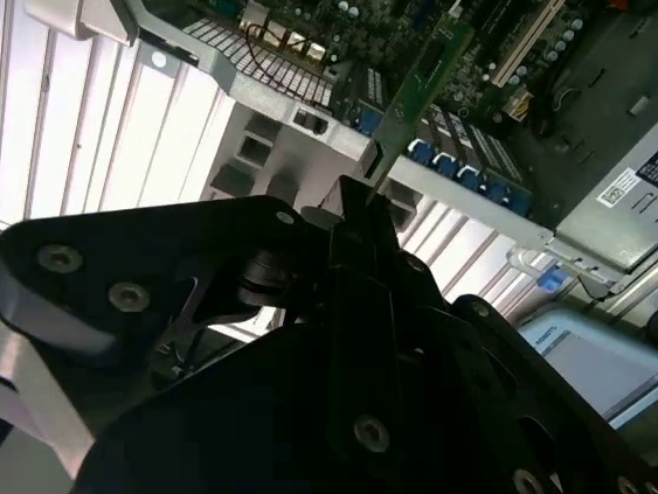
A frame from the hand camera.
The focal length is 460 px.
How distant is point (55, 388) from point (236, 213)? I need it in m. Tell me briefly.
0.050 m

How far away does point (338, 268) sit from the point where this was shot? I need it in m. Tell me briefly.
It's 0.098 m away.

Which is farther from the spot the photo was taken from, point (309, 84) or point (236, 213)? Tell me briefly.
Point (309, 84) is deeper.

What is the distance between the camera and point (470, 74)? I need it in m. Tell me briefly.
Depth: 0.389 m.

